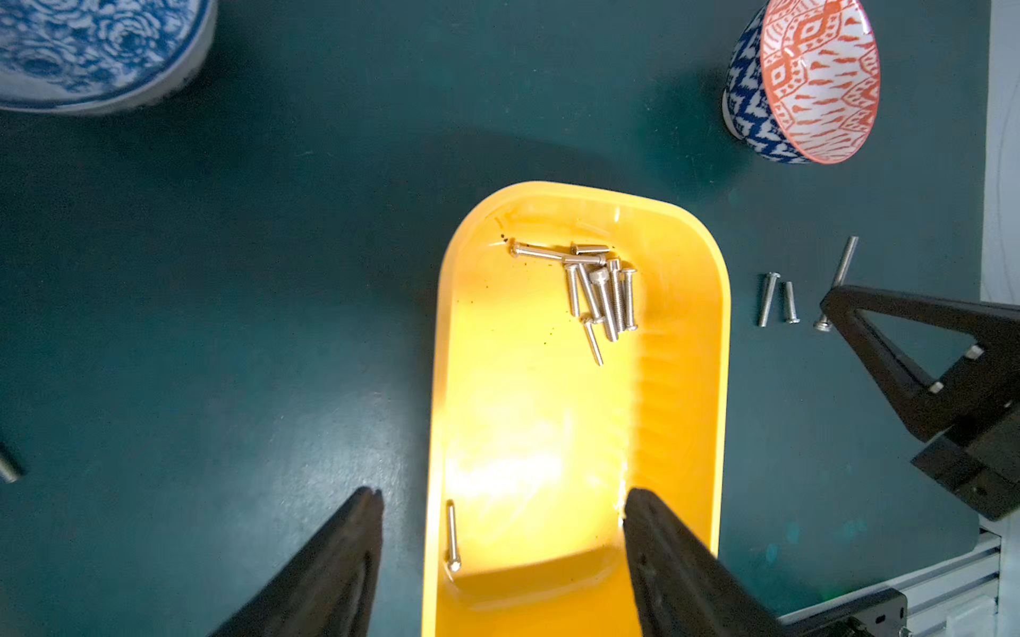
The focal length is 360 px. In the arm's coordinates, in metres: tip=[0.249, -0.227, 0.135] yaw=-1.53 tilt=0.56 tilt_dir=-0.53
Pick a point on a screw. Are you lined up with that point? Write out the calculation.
Screw: at (773, 275)
Going straight down, the gripper lands at: (438, 399)
Error right in the picture ~ 0.264 m
Error up in the picture ~ 0.075 m
Picture right, in the arm's axes = (cos(yaw), sin(yaw)) = (cos(-1.53), sin(-1.53)) = (0.041, -0.999)
Picture up, in the arm's axes = (-sin(yaw), cos(yaw)) = (0.999, 0.041)
Move = error right * picture right + error up * picture up = 0.264 * (0.041, -0.999) + 0.075 * (0.999, 0.041) = (0.086, -0.261) m
New position = tip + move = (0.249, -0.227) + (0.086, -0.261) = (0.335, -0.488) m
Distance to move = sqrt(0.086**2 + (-0.261)**2) = 0.275 m
Lined up (within 0.02 m)? 0.275 >= 0.02, so no
